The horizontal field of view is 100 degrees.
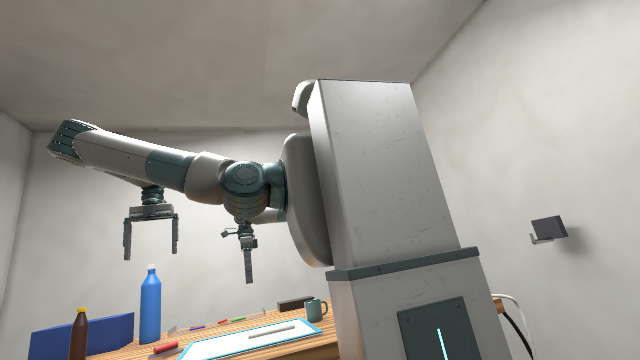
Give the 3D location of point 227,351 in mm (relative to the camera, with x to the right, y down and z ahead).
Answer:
(-307, 569, 900)

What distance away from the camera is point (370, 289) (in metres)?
0.385

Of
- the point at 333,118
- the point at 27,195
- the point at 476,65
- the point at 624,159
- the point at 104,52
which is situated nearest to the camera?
the point at 333,118

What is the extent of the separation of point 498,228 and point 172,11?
2.618m

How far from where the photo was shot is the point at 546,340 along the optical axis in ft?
5.624

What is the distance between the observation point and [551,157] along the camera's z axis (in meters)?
1.618

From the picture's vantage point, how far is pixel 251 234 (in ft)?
3.727

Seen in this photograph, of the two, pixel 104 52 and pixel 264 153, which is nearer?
pixel 104 52

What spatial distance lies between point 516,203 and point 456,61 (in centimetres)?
122.3

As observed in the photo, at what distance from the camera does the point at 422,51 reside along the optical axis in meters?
2.346

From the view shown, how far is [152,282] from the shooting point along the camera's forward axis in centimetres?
142.6

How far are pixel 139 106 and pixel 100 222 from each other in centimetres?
110.3

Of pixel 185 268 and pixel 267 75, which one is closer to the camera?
pixel 267 75

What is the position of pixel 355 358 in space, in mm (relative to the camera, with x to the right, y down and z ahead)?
(50, 254, 385)

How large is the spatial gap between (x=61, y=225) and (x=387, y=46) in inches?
125.13

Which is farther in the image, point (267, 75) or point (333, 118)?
point (267, 75)

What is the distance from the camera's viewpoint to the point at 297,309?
164.5 centimetres

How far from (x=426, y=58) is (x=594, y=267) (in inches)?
75.49

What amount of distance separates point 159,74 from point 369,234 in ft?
7.643

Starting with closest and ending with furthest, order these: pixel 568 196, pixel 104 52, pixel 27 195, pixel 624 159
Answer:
pixel 624 159 < pixel 568 196 < pixel 104 52 < pixel 27 195

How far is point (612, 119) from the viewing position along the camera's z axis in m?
1.348

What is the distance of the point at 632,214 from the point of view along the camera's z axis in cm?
130.3

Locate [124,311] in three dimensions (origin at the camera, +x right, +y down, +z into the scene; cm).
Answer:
(-164.2, 110.4, 227.9)
